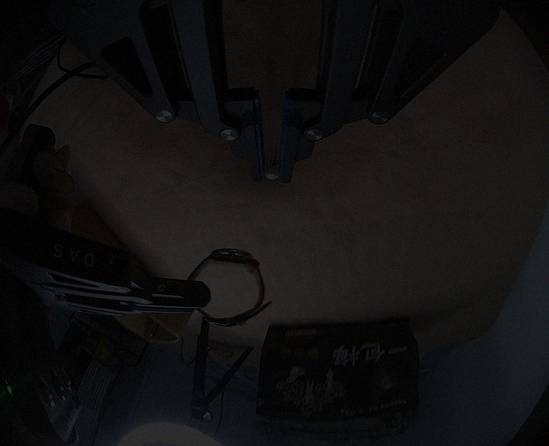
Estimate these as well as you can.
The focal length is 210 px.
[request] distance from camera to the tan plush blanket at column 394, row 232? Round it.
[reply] 0.18 m
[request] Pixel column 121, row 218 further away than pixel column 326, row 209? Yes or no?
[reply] Yes
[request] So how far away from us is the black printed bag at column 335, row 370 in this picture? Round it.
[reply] 0.24 m
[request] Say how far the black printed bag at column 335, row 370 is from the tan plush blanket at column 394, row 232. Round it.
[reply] 0.20 m
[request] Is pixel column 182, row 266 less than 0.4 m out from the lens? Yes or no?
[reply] Yes
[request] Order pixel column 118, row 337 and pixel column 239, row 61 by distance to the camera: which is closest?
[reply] Pixel column 239, row 61
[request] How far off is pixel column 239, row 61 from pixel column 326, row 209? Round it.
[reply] 0.14 m
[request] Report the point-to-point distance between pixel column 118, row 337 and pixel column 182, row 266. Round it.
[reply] 1.78 m
